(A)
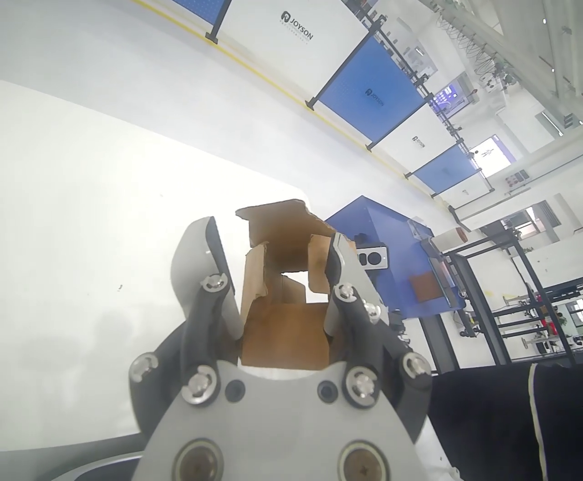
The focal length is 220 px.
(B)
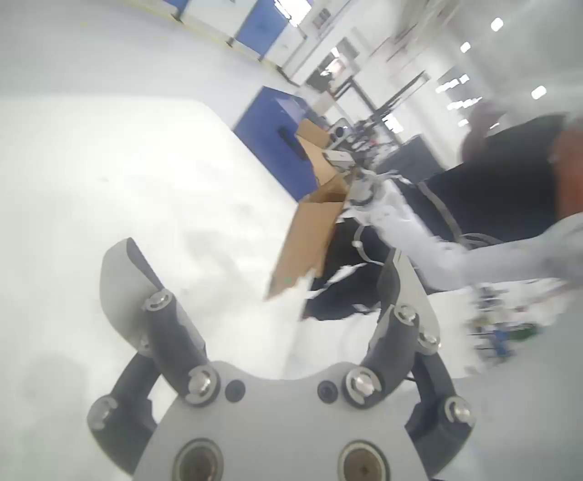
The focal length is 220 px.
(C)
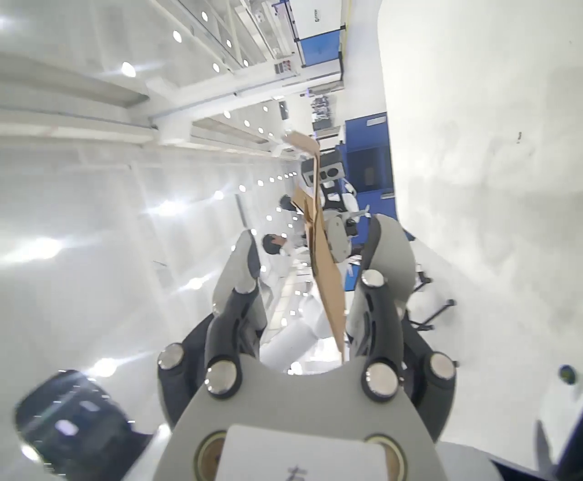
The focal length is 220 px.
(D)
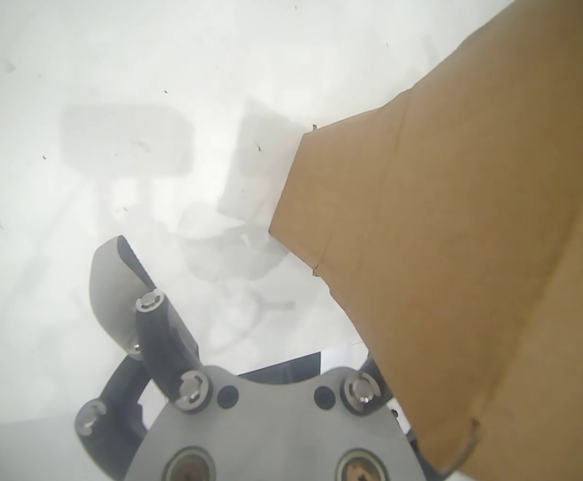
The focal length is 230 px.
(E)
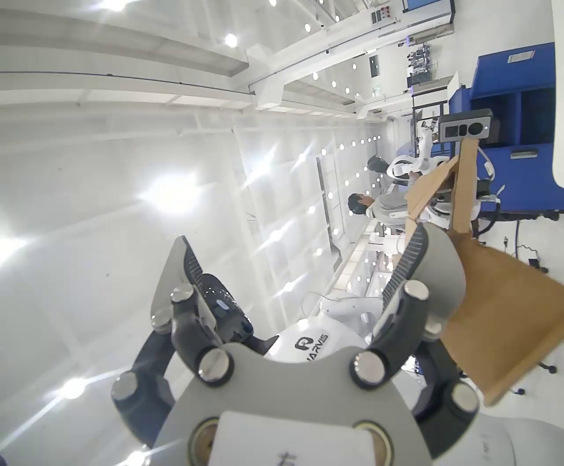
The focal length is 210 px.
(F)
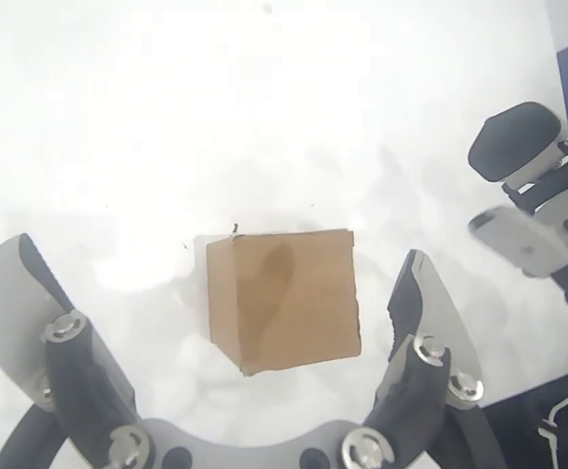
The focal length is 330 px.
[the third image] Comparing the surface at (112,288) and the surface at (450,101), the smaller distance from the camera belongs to the surface at (450,101).
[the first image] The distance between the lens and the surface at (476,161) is 4.51 metres.
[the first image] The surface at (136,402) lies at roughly 0.06 metres from the camera.
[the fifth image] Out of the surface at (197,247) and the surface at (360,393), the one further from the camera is the surface at (197,247).
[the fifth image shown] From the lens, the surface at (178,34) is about 3.25 metres away.
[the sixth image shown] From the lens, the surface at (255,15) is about 0.29 metres away.
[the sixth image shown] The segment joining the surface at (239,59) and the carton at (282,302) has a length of 0.22 metres.
